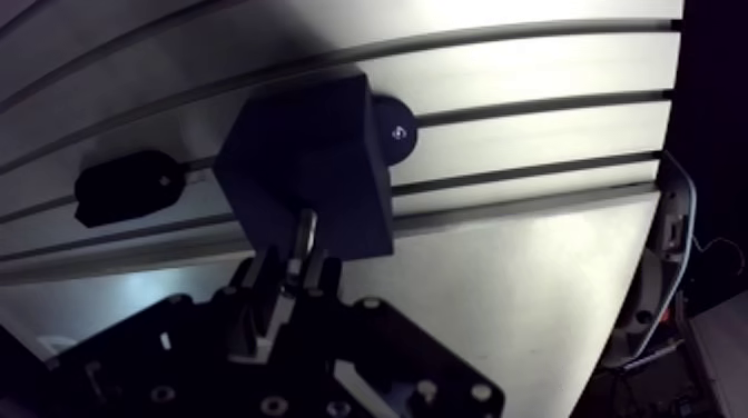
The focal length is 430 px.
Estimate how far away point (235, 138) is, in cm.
20.9
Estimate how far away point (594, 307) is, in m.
0.360
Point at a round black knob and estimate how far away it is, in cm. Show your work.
Position in the image: (391, 131)
Edges: (391, 96), (404, 159)
Span in pixels = √((404 - 391)² + (159 - 96)²) = 64 px
Physical span ≈ 3.8 cm
Depth = focal length × physical span / span in pixels = 430 × 3.8 / 64 = 25.5 cm
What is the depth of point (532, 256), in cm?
31.5
